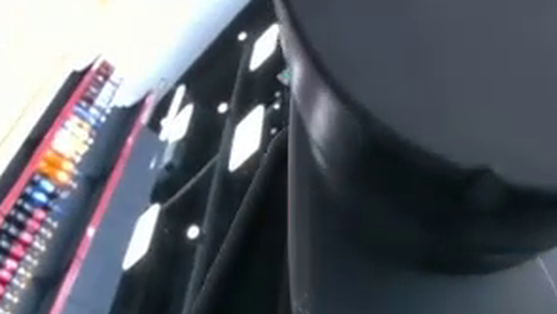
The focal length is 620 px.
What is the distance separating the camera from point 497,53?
1.71 inches

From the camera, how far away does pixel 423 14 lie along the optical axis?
45 mm

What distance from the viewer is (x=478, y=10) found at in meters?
0.04

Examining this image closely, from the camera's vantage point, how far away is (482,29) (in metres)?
0.04
